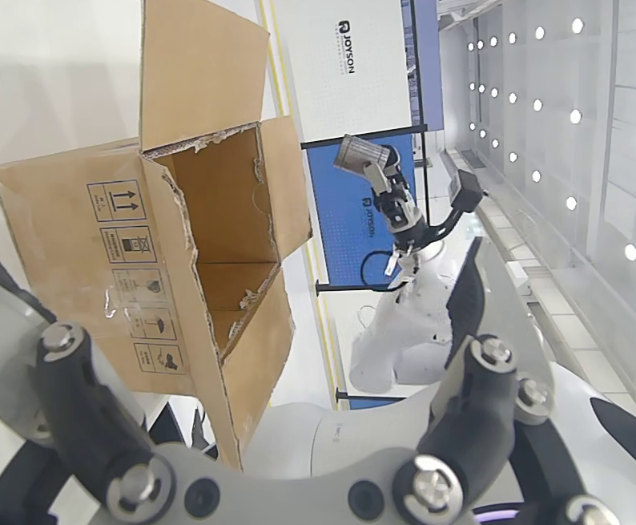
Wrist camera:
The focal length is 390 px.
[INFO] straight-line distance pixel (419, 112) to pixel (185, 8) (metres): 3.08
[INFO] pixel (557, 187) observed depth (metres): 6.35
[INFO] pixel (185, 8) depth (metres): 0.27
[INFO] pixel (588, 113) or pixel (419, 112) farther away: pixel (588, 113)
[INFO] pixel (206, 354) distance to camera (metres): 0.33
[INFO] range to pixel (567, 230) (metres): 6.33
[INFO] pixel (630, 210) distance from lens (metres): 5.14
